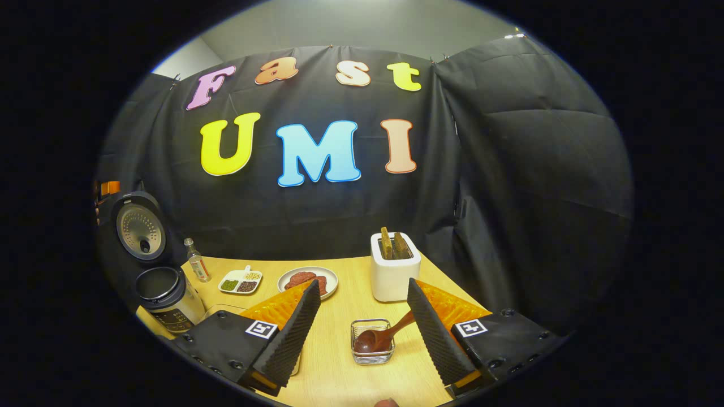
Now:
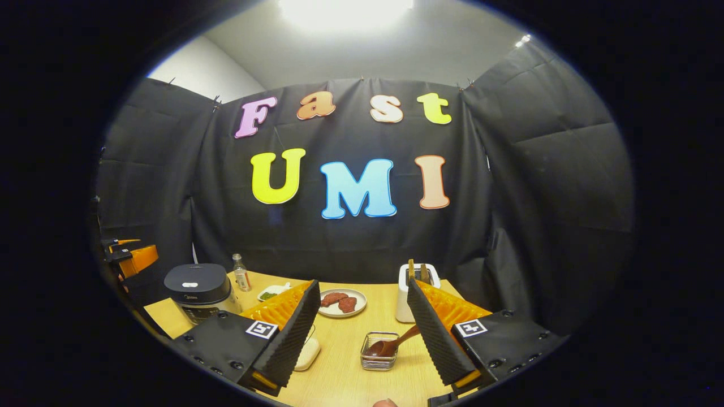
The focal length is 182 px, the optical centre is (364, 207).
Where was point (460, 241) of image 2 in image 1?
[427, 208]
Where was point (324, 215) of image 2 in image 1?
[281, 182]
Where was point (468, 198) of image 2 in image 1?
[435, 163]
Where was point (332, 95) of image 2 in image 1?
[296, 60]
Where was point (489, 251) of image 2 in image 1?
[458, 219]
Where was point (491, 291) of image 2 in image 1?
[463, 262]
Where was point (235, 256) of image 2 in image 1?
[187, 242]
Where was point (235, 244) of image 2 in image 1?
[186, 226]
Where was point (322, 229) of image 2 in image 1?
[279, 199]
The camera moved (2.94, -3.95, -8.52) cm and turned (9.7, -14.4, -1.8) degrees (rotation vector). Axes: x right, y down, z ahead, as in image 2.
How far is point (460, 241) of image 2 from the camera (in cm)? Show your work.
Match in image 1: (427, 208)
Lens distortion: too large to triangulate
Estimated depth ≈ 90.9 cm
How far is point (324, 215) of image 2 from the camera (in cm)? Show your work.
Match in image 1: (281, 182)
Lens distortion: too large to triangulate
Estimated depth ≈ 89.7 cm
